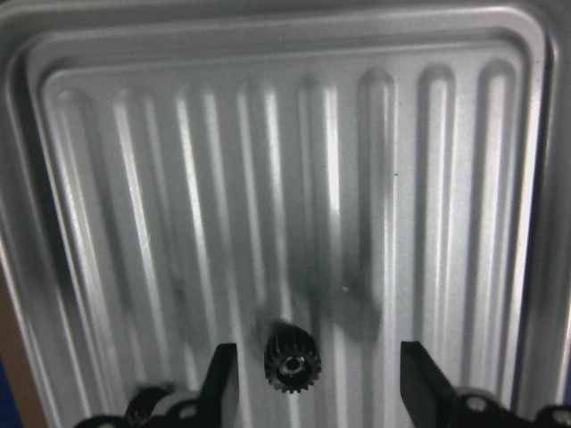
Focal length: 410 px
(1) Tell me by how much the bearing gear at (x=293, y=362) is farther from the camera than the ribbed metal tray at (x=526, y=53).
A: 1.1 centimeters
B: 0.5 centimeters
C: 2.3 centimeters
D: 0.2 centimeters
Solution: C
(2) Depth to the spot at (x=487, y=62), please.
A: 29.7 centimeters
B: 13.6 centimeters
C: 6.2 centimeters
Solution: B
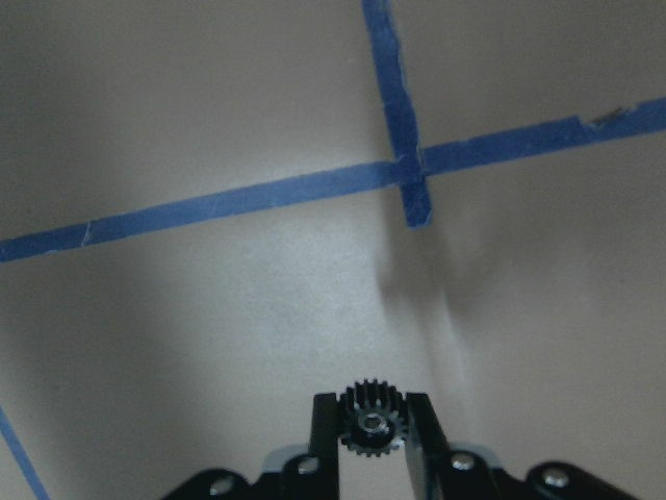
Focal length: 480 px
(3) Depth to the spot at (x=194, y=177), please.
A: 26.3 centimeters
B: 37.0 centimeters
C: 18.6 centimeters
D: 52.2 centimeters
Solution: C
